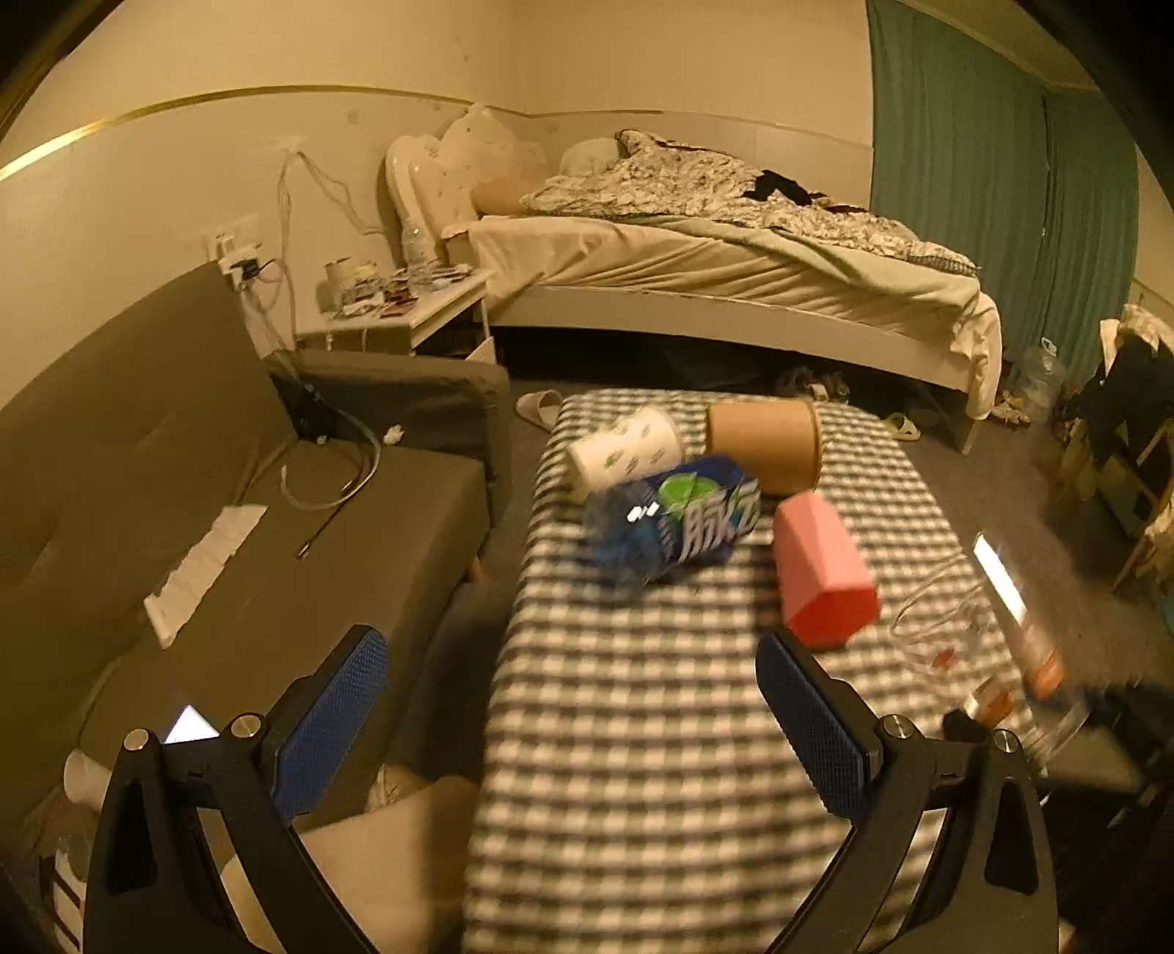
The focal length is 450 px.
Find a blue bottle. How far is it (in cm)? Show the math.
Pixel: (675, 522)
Edges: (656, 474), (688, 564)
Size in the image = √((688 − 656)² + (564 − 474)²) = 96 px
Actual size ≈ 6.1 cm
Distance = focal length × actual size ÷ size in the image = 450 × 6.1 ÷ 96 = 28.6 cm
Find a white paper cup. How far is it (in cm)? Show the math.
Pixel: (624, 448)
Edges: (570, 468), (677, 431)
Size in the image = √((677 − 570)² + (468 − 431)²) = 113 px
Actual size ≈ 8.5 cm
Distance = focal length × actual size ÷ size in the image = 450 × 8.5 ÷ 113 = 33.8 cm
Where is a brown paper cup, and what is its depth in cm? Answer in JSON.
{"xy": [763, 445], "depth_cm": 31.7}
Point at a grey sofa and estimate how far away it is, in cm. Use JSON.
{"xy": [183, 514], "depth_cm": 58.7}
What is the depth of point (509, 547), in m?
0.99
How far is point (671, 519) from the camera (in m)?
0.27
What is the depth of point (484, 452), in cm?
78.9
